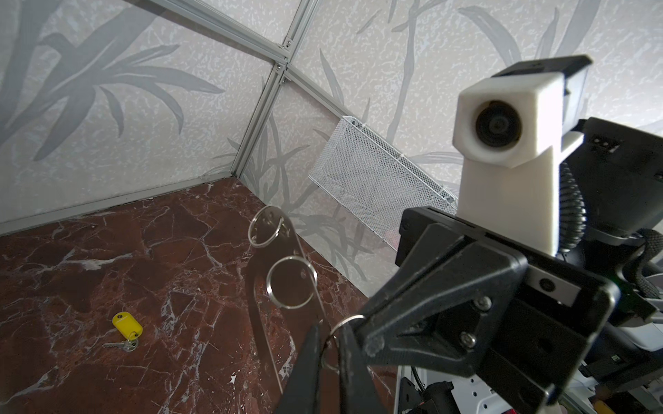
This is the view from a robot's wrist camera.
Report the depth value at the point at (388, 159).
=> Approximately 614 mm.
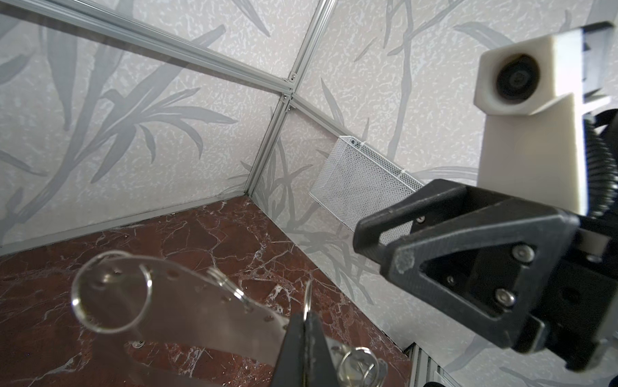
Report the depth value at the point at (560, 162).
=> Approximately 112 mm.
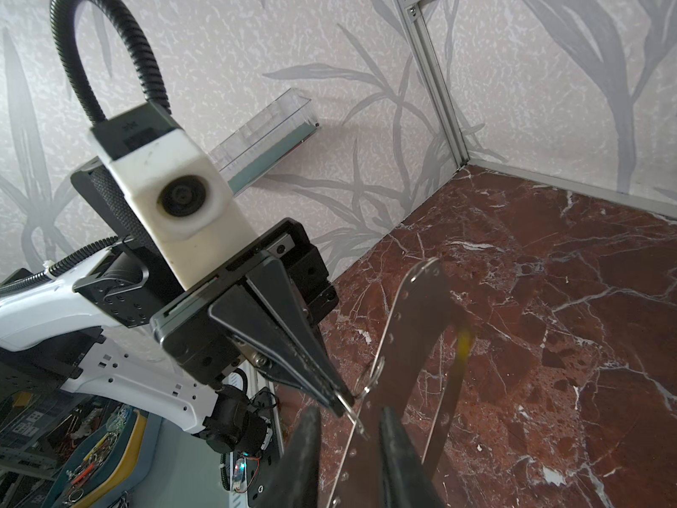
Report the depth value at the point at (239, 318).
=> Approximately 142 mm.
